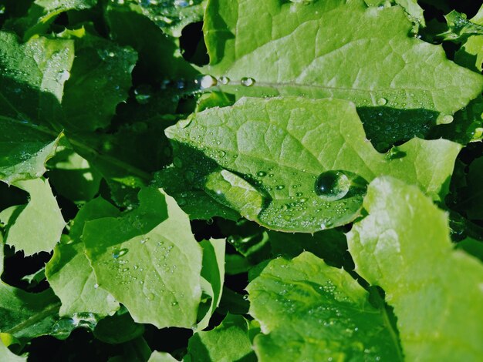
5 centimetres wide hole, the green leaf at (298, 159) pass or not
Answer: yes
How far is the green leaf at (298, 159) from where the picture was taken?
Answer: Around 13.4 centimetres.
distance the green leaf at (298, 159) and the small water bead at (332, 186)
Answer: approx 0.7 centimetres
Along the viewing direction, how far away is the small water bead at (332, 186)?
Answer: It's 13.3 centimetres away.
